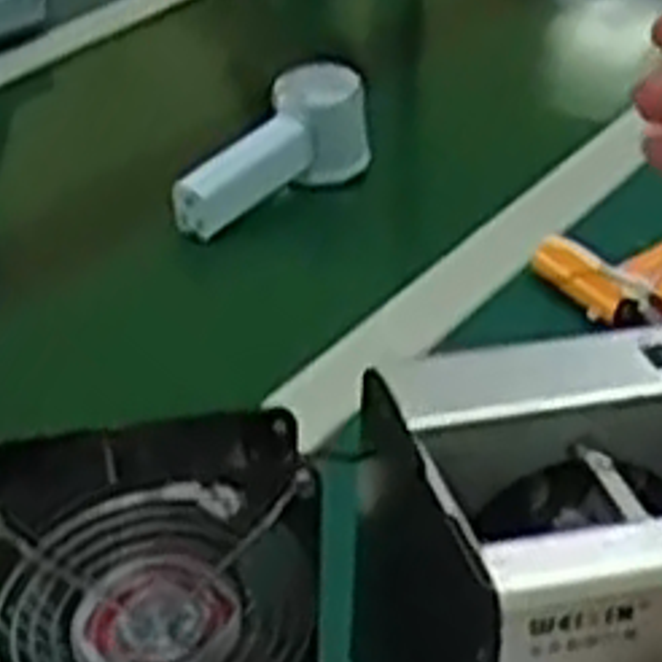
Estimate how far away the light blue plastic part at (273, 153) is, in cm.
98.6
